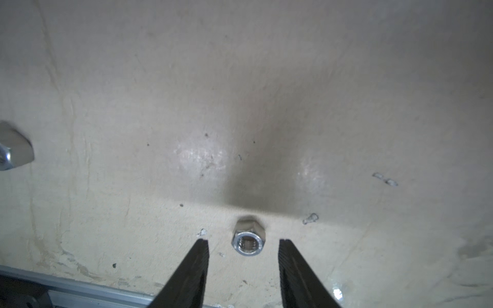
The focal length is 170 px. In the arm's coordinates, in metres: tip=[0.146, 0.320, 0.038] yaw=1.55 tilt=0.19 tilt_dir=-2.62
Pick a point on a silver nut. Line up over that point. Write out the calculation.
Silver nut: pixel (249, 238)
Going straight down, the gripper lands at: (248, 216)
Offset right in the image ≈ 0.001 m
Offset up in the image ≈ -0.013 m
Image right, in the arm's axes = (cos(yaw), sin(yaw)) = (cos(1.55), sin(1.55)) = (0.021, 1.000)
Image up, in the arm's axes = (-sin(yaw), cos(yaw)) = (-1.000, 0.021)
Move = offset right · image right + offset up · image up = 0.001 · (0.021, 1.000) + (-0.013) · (-1.000, 0.021) = (0.013, 0.001) m
Target = tip + move = (0.146, 0.320) + (0.013, 0.001) = (0.159, 0.321) m
Distance to move = √(0.013² + 0.001²) = 0.013 m
Already lined up (within 0.02 m)? 0.013 < 0.02, so yes
